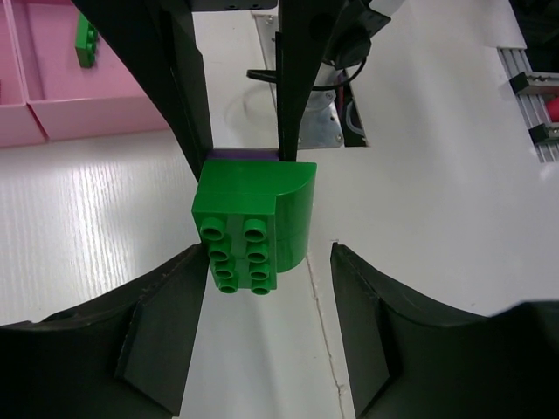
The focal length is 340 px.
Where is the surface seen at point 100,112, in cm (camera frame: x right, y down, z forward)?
(-16.9, -9.0, 31.3)

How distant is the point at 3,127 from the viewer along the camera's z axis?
0.954 ft

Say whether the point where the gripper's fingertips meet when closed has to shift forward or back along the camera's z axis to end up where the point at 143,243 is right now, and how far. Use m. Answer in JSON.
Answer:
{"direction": "forward", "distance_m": 0.197}

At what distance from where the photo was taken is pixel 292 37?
0.344ft

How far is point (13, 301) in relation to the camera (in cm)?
29.5

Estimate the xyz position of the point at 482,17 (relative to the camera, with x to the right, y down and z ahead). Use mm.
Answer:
(397, -381, 673)

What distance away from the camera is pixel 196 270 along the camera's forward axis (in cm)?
13.5

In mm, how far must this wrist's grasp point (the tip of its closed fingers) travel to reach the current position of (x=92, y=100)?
243

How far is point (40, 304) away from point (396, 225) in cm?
40.7

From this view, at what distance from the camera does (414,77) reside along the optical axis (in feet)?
1.82

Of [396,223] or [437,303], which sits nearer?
[437,303]

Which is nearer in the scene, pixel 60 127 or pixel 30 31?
pixel 60 127

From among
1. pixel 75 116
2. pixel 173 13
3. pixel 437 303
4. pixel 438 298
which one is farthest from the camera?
pixel 438 298

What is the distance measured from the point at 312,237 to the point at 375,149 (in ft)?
0.55

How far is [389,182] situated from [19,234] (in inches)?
16.90

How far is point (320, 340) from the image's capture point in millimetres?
387

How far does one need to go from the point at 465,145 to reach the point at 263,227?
0.54 m

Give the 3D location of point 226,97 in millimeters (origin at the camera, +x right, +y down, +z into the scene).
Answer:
(-70, -140, 424)

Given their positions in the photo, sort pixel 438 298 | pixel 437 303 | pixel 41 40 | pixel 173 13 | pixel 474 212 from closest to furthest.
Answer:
pixel 437 303, pixel 173 13, pixel 41 40, pixel 438 298, pixel 474 212

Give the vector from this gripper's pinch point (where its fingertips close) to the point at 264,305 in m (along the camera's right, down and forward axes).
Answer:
(-0.014, 0.086, 0.225)

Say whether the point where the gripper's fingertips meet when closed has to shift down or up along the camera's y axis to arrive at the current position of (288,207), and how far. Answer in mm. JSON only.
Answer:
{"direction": "up", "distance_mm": 19}

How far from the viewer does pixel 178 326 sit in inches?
4.44

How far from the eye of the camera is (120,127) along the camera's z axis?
1.154 feet

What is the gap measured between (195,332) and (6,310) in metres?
0.26

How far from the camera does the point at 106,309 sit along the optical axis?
0.08 meters

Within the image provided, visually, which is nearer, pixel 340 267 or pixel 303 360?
pixel 340 267

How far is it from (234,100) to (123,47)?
1.102 ft
